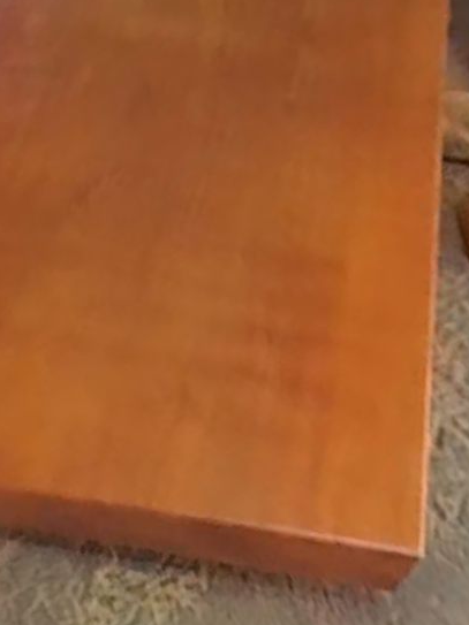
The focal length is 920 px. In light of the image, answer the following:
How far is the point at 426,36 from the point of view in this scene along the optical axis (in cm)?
161.8

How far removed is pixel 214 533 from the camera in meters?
1.175

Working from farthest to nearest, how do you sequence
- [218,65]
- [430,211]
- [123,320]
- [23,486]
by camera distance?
[218,65], [430,211], [123,320], [23,486]

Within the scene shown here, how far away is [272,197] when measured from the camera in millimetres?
1433

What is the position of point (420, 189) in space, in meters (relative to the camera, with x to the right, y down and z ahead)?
(0.274, -0.180, 1.448)

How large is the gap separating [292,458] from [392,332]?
241mm

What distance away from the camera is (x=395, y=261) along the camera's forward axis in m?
1.388

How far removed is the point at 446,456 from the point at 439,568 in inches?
7.30

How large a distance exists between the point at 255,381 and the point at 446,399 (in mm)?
423

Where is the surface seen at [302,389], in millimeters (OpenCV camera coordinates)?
(92, 109, 1284)

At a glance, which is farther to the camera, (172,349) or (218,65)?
(218,65)

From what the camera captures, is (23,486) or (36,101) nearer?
(23,486)

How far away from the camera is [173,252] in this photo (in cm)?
133.6

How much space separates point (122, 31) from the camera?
158.8 centimetres

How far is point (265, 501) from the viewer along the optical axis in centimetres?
121.7

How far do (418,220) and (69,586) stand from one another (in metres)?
0.748

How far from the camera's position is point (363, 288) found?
1.363m

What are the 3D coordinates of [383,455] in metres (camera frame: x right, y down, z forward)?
(0.201, 0.197, 1.267)

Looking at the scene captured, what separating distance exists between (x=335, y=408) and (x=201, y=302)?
23.7 cm

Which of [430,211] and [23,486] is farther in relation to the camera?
[430,211]

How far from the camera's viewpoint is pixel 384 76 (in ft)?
5.204

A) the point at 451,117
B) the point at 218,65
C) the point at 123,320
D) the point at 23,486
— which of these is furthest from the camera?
the point at 451,117

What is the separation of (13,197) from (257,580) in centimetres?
69.0
